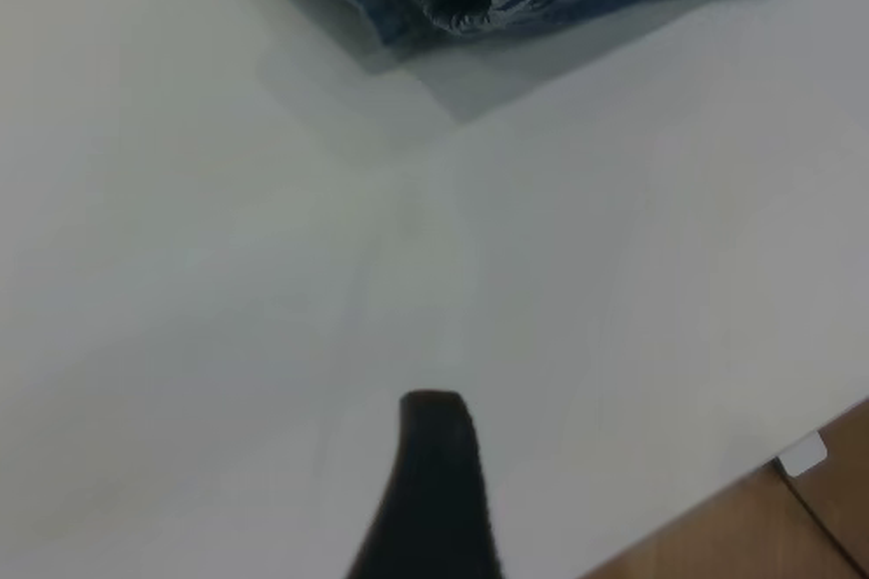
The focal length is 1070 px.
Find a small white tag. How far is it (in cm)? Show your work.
Pixel: (801, 455)
Opposite edges: (782, 469), (822, 444)
Size in the image = √((822 − 782)² + (469 − 444)²) = 47 px
True size ≈ 2.1 cm
Depth = focal length × true size ÷ size in the image = 1070 × 2.1 ÷ 47 = 47.8 cm
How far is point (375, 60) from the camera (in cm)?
51.4
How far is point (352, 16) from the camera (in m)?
0.522
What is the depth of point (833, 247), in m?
0.492
